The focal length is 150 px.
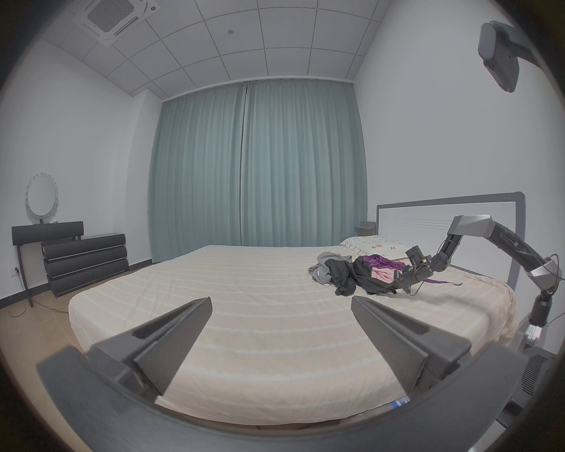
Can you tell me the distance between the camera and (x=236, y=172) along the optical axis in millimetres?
1914

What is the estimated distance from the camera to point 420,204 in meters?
0.94

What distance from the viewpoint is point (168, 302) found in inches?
18.53

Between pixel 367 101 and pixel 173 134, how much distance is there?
2.92m

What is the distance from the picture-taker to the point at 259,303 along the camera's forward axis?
53.6 cm

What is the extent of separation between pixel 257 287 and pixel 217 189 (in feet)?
5.45

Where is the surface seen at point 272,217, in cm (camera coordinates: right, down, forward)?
(-12.7, -10.8, 194.0)

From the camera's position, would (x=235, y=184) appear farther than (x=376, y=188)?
Yes

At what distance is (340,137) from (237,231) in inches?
75.02

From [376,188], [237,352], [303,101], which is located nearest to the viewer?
[237,352]

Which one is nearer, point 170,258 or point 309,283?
point 309,283

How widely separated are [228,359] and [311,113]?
2.51m

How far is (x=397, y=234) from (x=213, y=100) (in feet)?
10.00

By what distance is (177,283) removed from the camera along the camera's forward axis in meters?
0.63

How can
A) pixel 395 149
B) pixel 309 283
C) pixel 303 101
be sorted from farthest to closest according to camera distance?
pixel 303 101
pixel 395 149
pixel 309 283

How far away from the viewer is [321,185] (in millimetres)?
1897

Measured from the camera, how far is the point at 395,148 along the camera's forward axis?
1.21 meters

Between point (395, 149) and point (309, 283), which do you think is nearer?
point (309, 283)

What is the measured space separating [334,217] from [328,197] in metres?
0.27

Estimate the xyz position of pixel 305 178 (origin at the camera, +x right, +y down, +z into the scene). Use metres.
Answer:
(0.303, -0.611, 1.896)

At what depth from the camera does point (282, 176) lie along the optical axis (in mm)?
1903

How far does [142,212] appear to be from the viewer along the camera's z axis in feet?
6.15

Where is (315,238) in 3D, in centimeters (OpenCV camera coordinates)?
(43.4, 16.1, 193.9)
